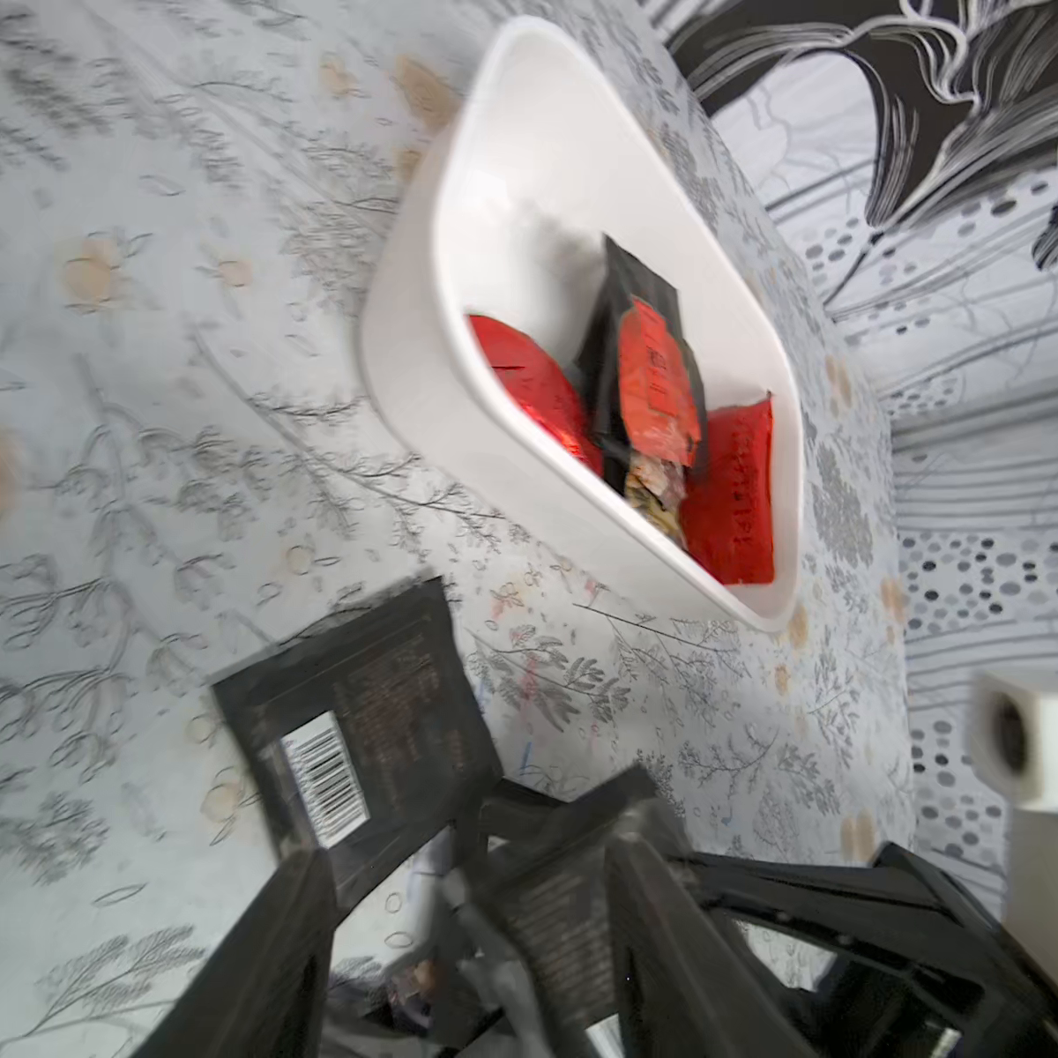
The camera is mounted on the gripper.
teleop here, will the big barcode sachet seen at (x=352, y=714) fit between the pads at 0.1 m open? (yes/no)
yes
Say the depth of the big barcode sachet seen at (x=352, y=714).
0.194 m
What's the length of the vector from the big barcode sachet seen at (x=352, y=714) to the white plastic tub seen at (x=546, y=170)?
0.234 m
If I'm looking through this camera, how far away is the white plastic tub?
0.269 m
